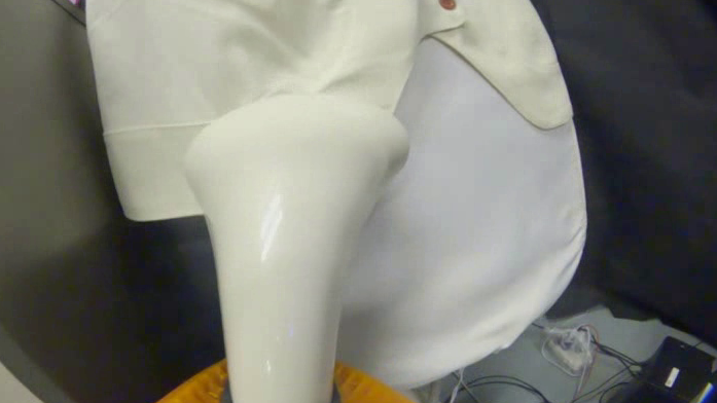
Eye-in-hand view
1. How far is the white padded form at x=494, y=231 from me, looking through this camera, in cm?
About 27.4 cm
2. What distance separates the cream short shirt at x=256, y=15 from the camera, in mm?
About 164 mm
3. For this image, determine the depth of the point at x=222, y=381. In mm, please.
About 105 mm
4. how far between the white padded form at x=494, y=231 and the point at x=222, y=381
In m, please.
About 0.244 m
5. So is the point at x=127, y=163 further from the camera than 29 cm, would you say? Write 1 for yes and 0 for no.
0
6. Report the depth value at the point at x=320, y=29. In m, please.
About 0.190 m
